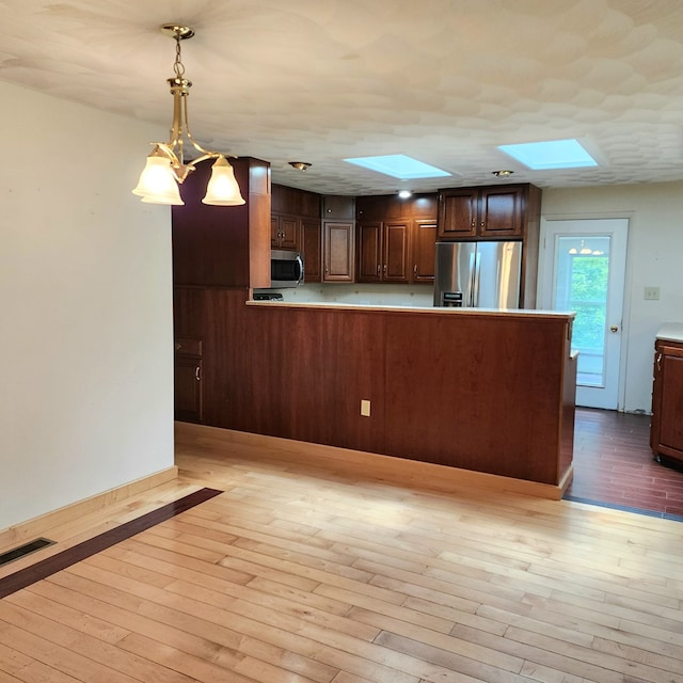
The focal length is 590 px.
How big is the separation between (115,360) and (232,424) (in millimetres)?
1498

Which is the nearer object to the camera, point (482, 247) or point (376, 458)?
point (376, 458)

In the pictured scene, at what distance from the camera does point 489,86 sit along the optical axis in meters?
2.78

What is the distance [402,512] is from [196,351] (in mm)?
2327

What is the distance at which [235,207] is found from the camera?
448 cm

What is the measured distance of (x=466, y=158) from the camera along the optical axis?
4406 millimetres

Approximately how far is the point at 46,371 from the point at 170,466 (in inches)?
45.0

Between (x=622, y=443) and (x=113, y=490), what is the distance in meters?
3.83

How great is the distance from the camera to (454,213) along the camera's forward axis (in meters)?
5.84

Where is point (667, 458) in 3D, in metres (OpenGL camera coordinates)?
(2.30, -0.82, -4.18)

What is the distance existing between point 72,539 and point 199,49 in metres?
2.38

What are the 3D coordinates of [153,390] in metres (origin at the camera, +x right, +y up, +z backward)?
(-1.18, -0.31, -3.73)

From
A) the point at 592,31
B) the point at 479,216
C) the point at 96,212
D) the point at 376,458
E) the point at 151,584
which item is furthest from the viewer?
the point at 479,216

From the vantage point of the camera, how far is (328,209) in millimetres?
6430

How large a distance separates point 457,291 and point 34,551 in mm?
4267

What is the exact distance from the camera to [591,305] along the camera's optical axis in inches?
233

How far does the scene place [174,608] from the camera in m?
2.36

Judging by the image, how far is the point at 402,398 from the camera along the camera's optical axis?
407cm

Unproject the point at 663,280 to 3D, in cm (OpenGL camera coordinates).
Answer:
(302, 58, -557)

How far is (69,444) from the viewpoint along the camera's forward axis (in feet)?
10.5

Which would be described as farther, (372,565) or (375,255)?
(375,255)

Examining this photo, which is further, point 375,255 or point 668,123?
point 375,255

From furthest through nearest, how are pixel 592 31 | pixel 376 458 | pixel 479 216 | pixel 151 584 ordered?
pixel 479 216 → pixel 376 458 → pixel 151 584 → pixel 592 31
